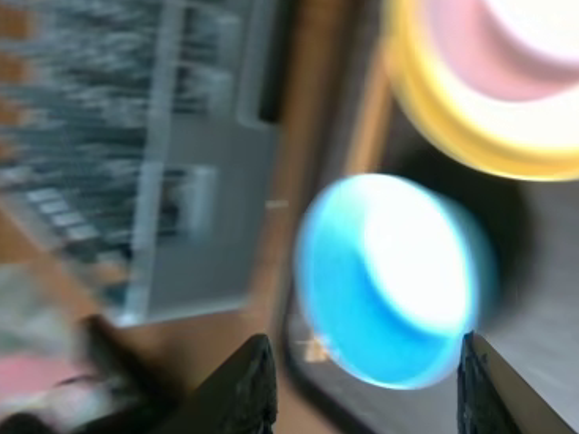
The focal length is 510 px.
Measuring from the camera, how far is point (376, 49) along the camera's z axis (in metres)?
0.328

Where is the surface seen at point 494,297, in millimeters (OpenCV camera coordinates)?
(115, 45, 277)

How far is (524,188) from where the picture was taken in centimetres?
26.2

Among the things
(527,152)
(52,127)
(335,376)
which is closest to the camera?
(527,152)

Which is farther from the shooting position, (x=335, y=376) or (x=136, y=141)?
(x=136, y=141)

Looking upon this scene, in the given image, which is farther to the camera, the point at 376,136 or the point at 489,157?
the point at 376,136

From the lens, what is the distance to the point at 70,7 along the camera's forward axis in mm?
639

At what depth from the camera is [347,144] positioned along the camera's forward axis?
0.354 metres

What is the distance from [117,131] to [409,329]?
40.7 centimetres

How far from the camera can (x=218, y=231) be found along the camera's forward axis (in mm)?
412

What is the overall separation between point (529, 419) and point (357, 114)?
0.298 m

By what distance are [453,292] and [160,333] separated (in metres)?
0.375

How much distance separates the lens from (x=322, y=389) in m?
0.393

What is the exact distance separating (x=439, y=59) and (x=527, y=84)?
0.152ft

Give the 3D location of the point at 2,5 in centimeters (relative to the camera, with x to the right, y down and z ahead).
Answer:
(-42.6, -31.8, 81.2)

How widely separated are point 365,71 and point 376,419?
238mm

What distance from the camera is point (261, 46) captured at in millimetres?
377

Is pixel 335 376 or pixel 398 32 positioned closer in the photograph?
pixel 398 32

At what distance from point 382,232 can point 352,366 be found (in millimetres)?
86

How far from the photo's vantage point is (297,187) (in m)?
0.394

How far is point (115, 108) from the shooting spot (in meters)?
0.589

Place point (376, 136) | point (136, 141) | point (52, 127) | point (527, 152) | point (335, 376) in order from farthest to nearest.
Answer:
point (52, 127) → point (136, 141) → point (335, 376) → point (376, 136) → point (527, 152)

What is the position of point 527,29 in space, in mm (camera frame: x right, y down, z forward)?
(123, -97, 246)
